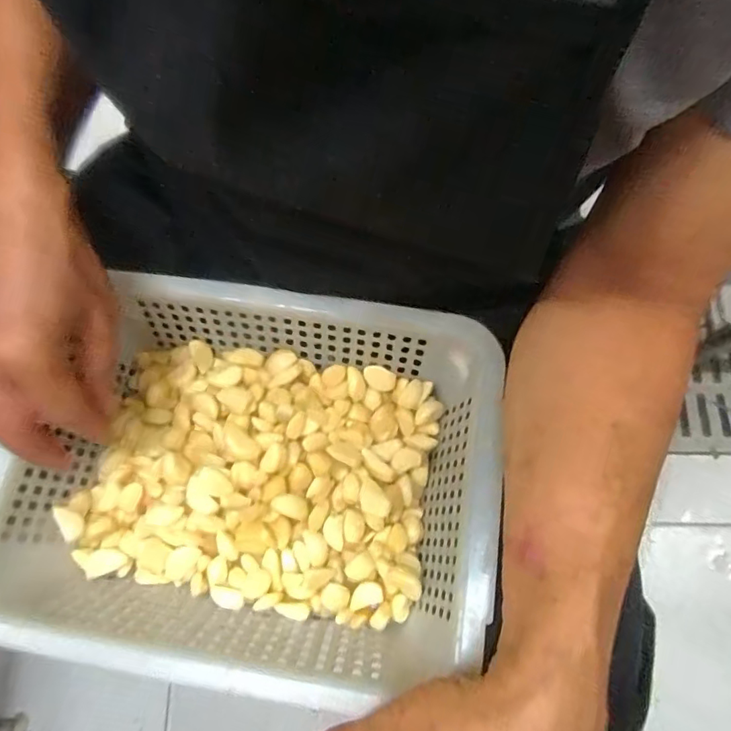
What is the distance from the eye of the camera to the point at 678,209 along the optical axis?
0.262 metres

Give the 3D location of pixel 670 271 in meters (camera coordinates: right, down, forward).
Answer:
(0.159, -0.049, 0.276)

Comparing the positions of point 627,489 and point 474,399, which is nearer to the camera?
point 627,489

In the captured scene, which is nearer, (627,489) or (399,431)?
(627,489)

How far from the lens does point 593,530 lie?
252 millimetres

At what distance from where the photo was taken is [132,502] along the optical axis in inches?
14.31

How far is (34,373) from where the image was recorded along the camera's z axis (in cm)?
25.9

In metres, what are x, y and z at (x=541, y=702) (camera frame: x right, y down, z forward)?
(0.071, 0.136, 0.215)

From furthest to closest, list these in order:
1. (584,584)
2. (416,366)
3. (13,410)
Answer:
(416,366), (13,410), (584,584)

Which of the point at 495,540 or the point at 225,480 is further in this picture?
the point at 225,480

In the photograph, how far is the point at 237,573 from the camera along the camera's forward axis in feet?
1.187

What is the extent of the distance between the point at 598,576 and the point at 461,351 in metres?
0.165

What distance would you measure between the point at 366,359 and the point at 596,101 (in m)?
0.240

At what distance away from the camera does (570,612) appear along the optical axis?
0.234 metres

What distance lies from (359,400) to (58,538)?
9.06 inches

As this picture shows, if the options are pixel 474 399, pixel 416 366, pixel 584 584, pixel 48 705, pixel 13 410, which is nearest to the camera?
pixel 584 584

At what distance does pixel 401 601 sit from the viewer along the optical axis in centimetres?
35.3

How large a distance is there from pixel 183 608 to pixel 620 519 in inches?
10.68

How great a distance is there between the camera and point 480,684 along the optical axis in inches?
9.24

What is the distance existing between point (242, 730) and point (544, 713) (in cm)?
67.3

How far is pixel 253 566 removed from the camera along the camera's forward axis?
14.36 inches

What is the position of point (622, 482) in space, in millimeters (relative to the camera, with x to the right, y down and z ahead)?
(126, 57, 260)

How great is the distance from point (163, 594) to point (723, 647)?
0.841 m
